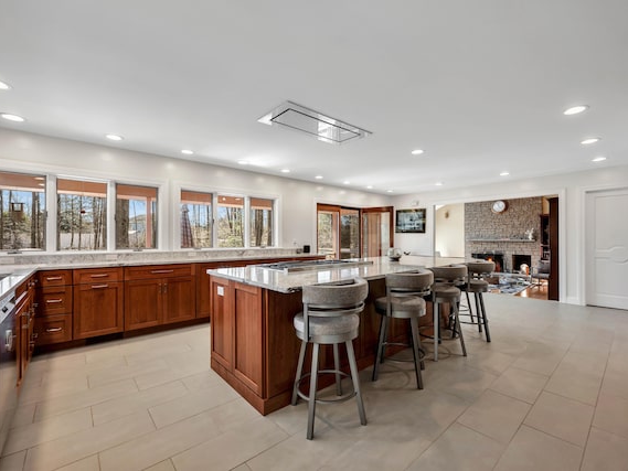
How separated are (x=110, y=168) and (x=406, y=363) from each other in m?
4.38

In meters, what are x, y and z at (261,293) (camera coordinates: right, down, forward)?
(-0.37, 0.42, 2.08)

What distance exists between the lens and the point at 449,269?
9.74ft

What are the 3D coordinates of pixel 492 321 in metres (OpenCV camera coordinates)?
(2.60, 1.25, 4.24)

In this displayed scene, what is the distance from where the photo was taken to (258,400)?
208 cm

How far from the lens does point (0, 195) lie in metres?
3.37

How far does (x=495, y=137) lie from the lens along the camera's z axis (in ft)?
11.6

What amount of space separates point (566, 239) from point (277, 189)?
5.51 meters

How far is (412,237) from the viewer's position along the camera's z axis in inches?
313

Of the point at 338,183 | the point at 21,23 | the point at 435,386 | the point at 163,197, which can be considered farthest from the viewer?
the point at 338,183

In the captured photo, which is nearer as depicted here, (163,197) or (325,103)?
(325,103)

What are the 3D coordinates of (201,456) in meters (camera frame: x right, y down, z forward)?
(-0.64, 1.25, 1.66)

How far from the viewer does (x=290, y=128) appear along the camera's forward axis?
326 centimetres

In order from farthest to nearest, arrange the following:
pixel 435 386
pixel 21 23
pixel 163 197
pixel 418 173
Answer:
pixel 418 173 > pixel 163 197 > pixel 435 386 > pixel 21 23

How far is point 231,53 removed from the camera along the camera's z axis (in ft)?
6.39

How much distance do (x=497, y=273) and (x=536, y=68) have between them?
847 cm

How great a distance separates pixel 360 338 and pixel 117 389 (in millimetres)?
2078

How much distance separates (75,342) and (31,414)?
1465 millimetres

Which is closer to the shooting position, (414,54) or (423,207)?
(414,54)

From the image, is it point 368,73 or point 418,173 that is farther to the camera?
point 418,173

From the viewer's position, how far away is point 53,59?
200 cm

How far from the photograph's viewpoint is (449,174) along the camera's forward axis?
565 cm

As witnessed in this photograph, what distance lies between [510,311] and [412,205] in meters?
3.82
